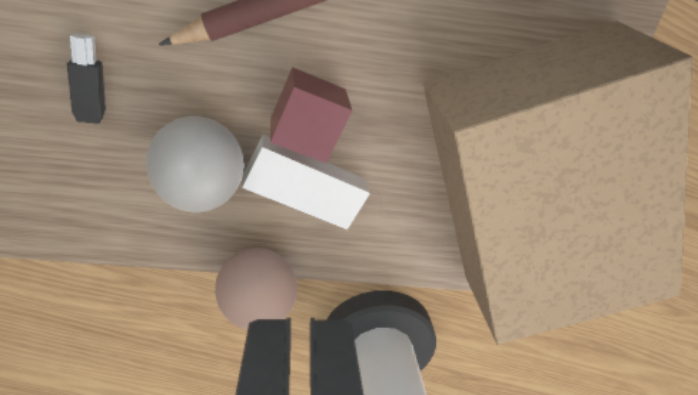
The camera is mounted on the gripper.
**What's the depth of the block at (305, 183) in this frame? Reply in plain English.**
36.3 cm from the camera.

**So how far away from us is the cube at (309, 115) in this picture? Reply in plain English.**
Somewhere near 32.3 cm.

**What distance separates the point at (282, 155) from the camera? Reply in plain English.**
About 35.2 cm.

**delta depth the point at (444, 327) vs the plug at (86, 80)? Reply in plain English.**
My estimate is 14.7 cm.

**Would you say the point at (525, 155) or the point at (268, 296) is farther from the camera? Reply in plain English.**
The point at (268, 296) is further.

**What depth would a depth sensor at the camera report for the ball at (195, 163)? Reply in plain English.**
31.0 cm or so.

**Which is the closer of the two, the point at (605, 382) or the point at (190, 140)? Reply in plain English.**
That would be the point at (190, 140).

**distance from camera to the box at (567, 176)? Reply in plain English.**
It's 31.9 cm away.

